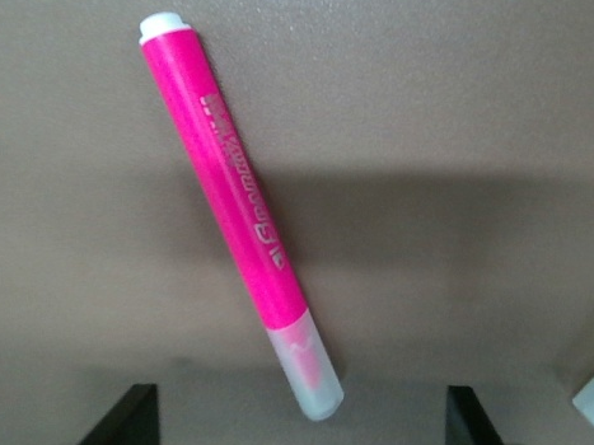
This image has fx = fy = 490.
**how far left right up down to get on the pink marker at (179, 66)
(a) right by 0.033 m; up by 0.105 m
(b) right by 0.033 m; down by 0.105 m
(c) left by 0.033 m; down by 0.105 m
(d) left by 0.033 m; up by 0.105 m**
(d) left by 0.033 m; up by 0.105 m

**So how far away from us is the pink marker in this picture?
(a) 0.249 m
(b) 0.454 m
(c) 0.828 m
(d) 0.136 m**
(d) 0.136 m

